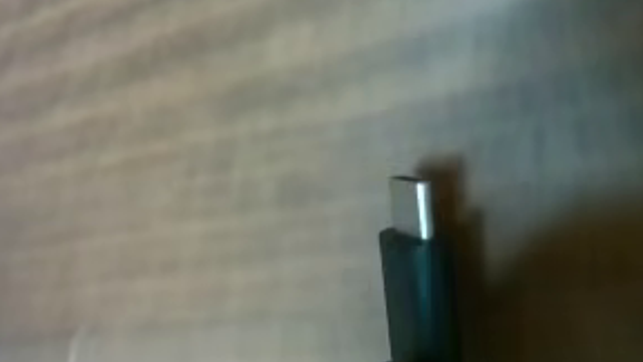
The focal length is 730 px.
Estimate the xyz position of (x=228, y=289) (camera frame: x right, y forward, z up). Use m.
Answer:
(-0.014, 0.121, -0.017)

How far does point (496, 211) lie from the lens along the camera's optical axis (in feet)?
0.315

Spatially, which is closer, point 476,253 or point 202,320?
point 476,253

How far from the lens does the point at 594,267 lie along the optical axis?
0.091 metres

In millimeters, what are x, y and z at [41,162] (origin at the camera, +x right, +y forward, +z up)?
(-47, 134, 3)

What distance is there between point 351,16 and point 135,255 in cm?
5.7

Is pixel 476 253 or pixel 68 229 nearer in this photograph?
pixel 476 253

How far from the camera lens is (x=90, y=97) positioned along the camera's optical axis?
0.126m

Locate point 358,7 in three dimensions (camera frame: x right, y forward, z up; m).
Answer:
(0.005, 0.100, 0.024)

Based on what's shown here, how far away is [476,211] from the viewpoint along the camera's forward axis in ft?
0.319

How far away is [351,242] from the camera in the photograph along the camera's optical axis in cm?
10.8

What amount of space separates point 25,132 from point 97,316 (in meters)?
0.034

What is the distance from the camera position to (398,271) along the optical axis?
3.89 inches

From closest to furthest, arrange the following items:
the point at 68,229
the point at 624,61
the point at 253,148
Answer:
the point at 624,61
the point at 253,148
the point at 68,229

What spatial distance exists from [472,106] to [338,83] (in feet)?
0.066

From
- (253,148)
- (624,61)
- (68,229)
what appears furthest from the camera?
(68,229)

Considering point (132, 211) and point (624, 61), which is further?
point (132, 211)

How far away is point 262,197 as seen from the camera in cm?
11.4

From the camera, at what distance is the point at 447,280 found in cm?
9.8

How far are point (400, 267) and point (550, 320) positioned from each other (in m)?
0.022

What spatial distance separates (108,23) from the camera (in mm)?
121
